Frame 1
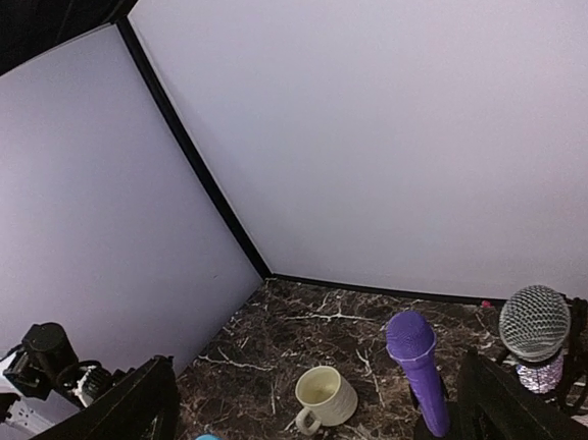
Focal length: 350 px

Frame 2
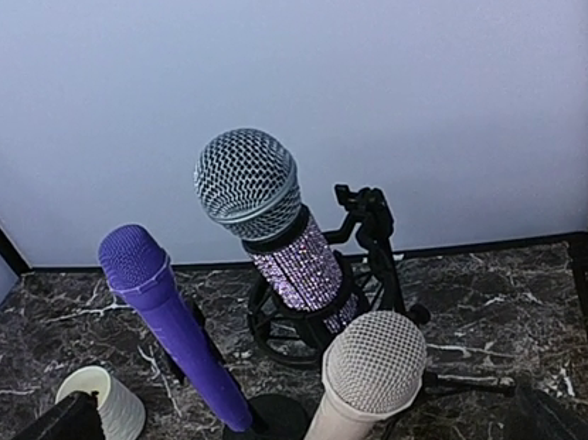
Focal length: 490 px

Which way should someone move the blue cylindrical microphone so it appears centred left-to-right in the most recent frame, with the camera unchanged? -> right
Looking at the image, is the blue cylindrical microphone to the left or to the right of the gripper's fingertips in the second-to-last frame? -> right
